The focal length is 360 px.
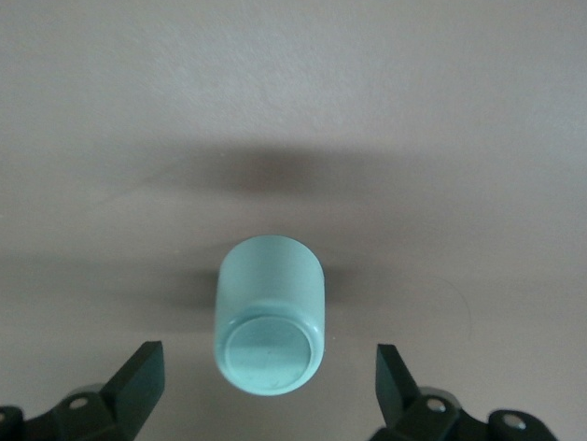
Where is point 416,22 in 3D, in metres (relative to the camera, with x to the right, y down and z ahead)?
(0.075, -0.120, 0.217)

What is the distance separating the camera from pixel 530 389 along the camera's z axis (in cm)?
29.2

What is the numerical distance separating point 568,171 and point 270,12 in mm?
225

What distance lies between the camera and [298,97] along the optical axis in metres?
0.225

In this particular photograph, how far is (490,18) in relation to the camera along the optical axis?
21.8 cm

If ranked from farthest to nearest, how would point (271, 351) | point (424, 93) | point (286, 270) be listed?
point (424, 93) → point (286, 270) → point (271, 351)

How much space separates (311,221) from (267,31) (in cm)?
12.1

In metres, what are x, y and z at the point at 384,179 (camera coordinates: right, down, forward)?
(0.061, -0.027, 0.241)

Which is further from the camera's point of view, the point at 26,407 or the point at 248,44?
the point at 26,407

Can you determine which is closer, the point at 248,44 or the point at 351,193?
the point at 248,44

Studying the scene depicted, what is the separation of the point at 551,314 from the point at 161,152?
30.9 cm

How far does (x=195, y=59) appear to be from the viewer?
0.710 ft

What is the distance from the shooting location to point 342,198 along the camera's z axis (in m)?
0.243

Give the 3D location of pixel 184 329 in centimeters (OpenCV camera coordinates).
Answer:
(-7.9, 7.9, 26.2)

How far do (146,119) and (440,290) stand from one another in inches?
9.20

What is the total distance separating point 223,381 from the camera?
27.5 cm

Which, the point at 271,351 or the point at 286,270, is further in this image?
the point at 286,270

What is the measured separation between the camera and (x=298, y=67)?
220mm

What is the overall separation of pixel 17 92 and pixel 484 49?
11.28 inches

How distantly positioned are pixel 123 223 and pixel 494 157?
25.2cm

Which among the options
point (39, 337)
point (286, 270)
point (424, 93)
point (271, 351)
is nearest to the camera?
point (271, 351)

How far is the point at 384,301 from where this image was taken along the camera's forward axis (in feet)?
0.866

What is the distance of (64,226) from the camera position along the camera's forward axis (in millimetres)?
239
